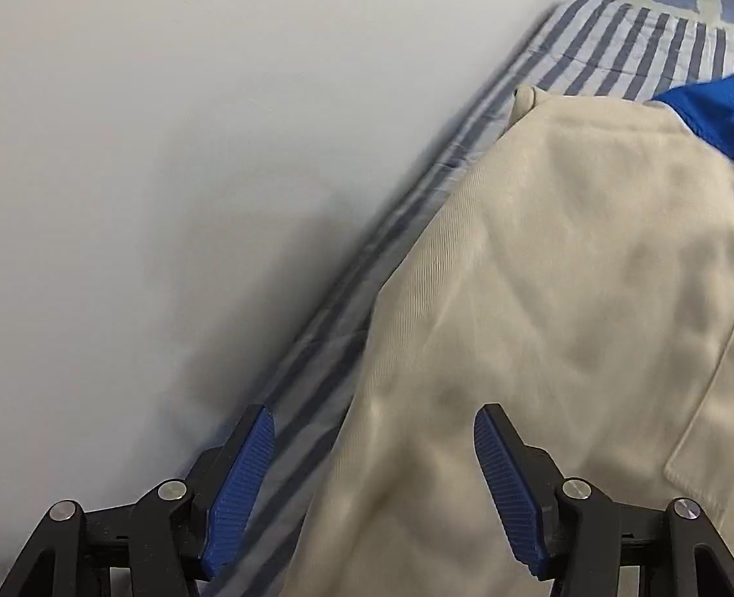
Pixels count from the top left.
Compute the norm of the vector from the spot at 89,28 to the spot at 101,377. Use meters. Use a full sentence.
The estimated distance from the spot at 101,377 to the spot at 89,28 is 0.171 meters.
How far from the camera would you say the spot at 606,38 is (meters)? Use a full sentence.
Along the camera's viewing axis, the spot at 606,38 is 0.264 meters out.
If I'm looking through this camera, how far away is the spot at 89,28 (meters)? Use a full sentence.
By my estimate, the spot at 89,28 is 0.106 meters from the camera.
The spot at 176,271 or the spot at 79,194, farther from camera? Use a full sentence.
As for the spot at 176,271 and the spot at 79,194, the farther away is the spot at 176,271.
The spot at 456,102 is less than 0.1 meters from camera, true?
no
